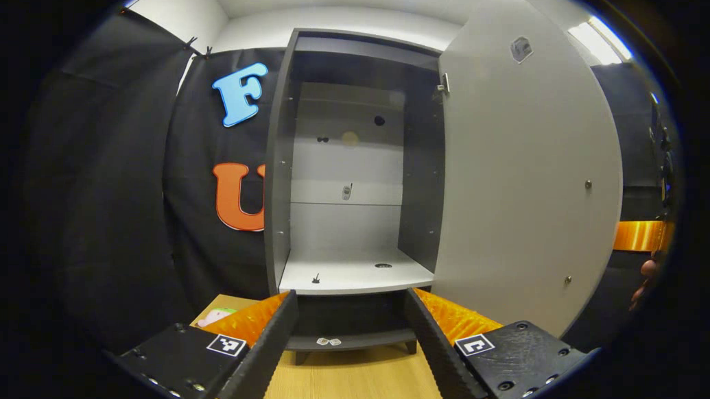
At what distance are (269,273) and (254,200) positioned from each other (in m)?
0.55

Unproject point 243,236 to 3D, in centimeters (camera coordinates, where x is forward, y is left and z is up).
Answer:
(82.4, 46.8, -17.6)

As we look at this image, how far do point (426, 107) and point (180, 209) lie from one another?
105.4cm

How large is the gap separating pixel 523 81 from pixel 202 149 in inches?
42.88

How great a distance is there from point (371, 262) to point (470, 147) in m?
0.41

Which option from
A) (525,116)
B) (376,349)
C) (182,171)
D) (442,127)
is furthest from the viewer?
(182,171)

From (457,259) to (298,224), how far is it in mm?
475

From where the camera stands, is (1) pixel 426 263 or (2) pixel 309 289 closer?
(2) pixel 309 289

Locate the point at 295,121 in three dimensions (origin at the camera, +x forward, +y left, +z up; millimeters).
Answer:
(611, 182, 268)

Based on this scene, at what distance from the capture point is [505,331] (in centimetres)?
6.6

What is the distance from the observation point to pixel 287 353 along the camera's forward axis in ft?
1.63

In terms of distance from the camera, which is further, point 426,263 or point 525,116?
point 426,263

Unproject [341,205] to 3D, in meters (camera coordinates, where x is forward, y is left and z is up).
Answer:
(0.688, 0.041, -0.021)

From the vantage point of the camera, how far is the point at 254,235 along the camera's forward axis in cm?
83.1

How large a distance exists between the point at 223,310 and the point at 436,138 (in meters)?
0.86

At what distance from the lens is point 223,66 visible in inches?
30.04

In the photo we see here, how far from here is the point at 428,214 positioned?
0.54 m

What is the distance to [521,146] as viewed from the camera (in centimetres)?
24.6

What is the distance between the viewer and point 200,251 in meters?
0.79

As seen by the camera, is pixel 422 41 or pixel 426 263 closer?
pixel 426 263

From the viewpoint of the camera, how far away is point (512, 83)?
0.23m

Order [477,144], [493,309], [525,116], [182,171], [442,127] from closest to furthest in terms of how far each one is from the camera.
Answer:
[525,116]
[493,309]
[477,144]
[442,127]
[182,171]

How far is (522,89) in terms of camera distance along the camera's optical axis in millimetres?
218
